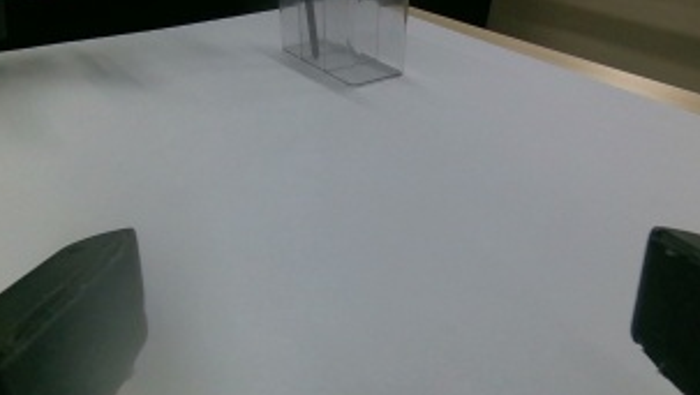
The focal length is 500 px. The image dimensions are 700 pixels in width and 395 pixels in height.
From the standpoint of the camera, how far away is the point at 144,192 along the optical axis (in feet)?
0.968

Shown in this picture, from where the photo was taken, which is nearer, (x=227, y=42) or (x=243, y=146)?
(x=243, y=146)

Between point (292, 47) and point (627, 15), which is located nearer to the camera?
point (292, 47)

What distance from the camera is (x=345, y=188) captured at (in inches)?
11.78

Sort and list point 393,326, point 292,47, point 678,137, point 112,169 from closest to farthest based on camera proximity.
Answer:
point 393,326
point 112,169
point 678,137
point 292,47

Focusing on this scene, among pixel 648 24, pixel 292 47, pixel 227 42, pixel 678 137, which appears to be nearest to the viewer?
pixel 678 137

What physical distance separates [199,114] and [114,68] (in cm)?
15.1

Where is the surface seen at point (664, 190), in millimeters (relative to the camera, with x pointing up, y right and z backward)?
(4, 187, -300)

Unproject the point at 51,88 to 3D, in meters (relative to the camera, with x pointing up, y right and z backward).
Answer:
(0.094, -0.259, -0.432)

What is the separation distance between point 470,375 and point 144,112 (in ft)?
1.035

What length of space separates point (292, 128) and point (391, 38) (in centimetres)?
12.5

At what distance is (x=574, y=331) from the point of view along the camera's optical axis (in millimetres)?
209

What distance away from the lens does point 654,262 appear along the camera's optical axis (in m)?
0.078

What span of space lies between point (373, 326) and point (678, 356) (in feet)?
0.475

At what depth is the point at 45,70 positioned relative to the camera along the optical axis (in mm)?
472

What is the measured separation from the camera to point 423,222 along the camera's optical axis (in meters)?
0.271

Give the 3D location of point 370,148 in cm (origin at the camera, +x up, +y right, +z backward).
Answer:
(3.2, 1.4, -33.9)

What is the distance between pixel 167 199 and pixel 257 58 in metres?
0.241

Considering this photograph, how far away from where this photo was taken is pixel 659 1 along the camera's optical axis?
127.2 centimetres

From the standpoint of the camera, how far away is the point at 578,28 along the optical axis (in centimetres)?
140.9

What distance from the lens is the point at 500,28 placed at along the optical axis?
1542 mm

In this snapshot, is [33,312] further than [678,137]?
No
